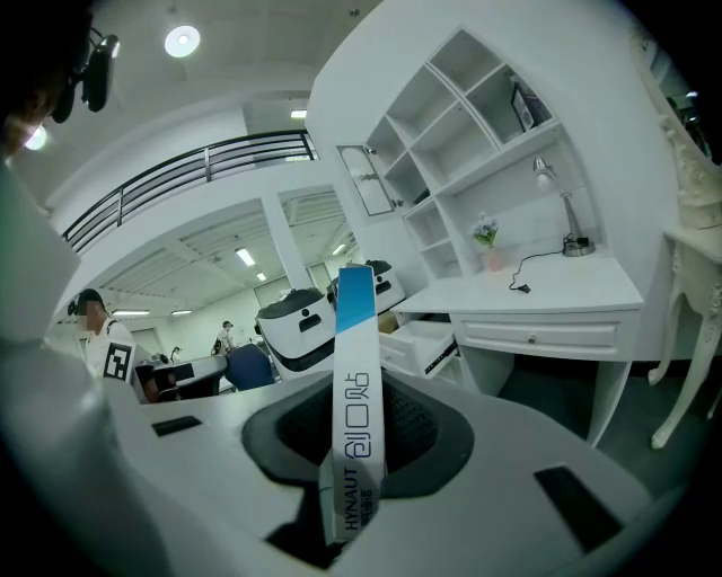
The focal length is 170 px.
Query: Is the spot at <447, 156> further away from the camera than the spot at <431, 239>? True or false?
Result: false
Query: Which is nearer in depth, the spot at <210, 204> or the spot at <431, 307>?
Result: spot at <431, 307>
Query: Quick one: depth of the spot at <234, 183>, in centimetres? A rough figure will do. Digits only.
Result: 149
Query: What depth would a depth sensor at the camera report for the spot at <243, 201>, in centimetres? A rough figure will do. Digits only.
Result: 155
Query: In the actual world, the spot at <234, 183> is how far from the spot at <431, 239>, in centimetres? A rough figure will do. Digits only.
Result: 215
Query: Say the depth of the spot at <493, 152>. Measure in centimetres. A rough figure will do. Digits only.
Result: 53
